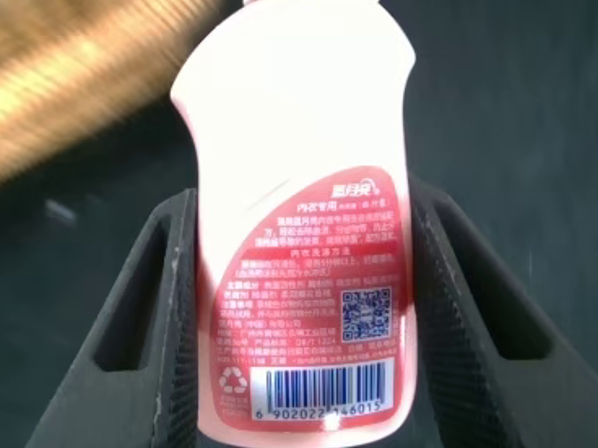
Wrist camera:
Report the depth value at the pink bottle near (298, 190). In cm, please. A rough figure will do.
10cm.

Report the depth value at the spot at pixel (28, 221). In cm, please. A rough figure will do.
20cm.

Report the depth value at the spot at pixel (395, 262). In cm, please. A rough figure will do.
11cm.

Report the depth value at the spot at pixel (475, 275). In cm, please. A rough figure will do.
10cm.

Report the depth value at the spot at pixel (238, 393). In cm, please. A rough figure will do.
10cm.

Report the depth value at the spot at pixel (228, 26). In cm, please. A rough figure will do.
10cm.

